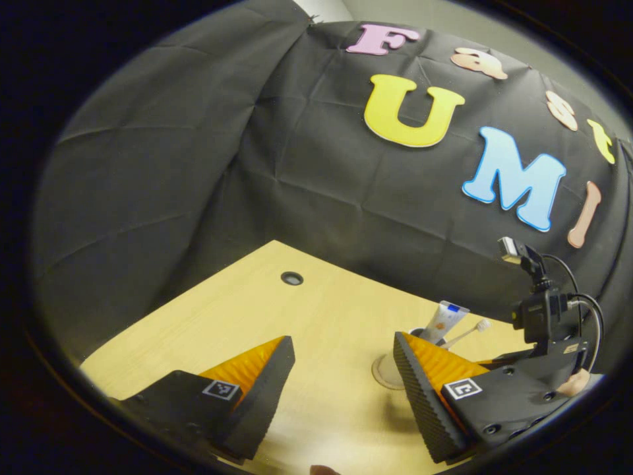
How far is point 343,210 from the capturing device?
2.482 feet

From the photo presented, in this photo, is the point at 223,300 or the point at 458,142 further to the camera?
the point at 458,142

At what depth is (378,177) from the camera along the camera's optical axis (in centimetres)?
68.2

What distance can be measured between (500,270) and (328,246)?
2.323 feet

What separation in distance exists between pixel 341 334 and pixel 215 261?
87.3 cm

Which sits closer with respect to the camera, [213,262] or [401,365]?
[401,365]

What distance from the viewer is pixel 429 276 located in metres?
0.698

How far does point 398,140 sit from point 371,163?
0.448ft

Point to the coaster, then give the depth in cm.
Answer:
(387,373), 29.4 cm

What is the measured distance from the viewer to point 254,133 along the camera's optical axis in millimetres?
806

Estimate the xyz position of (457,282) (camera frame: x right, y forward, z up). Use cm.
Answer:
(53.3, 66.0, -19.3)

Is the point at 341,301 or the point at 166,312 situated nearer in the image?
the point at 166,312

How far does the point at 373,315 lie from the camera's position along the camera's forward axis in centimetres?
48.3

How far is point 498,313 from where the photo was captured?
0.596 metres

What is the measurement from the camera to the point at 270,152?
0.800m

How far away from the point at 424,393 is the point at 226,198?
1041 millimetres

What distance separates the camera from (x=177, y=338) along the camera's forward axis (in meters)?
0.281

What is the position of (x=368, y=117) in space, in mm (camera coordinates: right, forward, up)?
(173, 634, 494)
